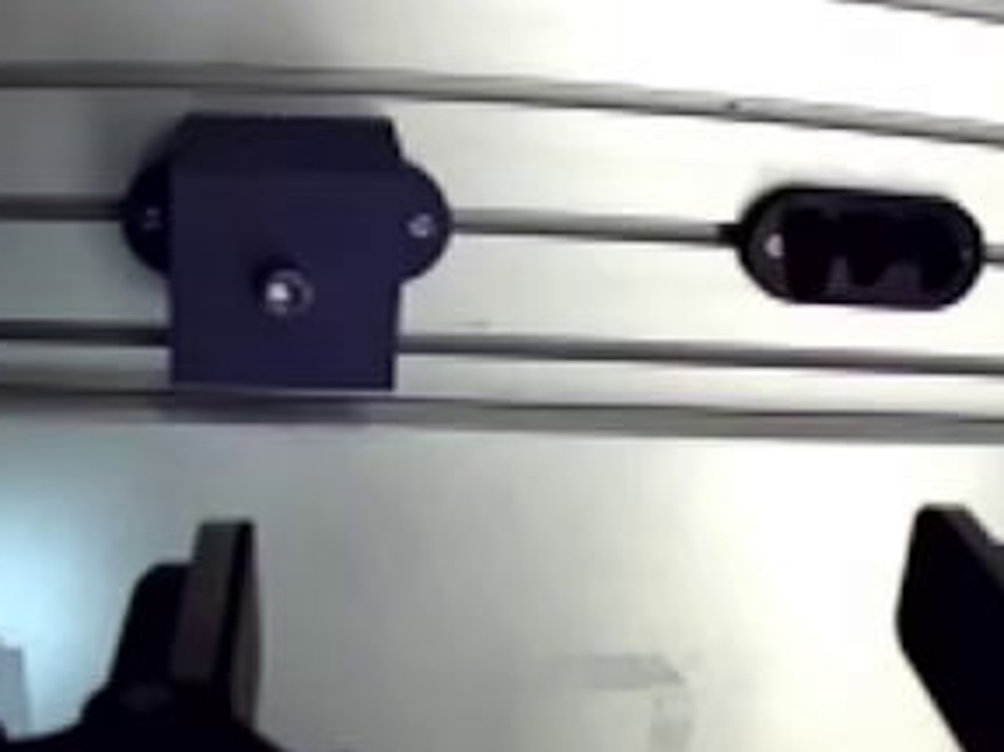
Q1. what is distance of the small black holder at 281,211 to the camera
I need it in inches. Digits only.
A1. 16.4

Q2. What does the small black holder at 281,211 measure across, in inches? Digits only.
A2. 4.3

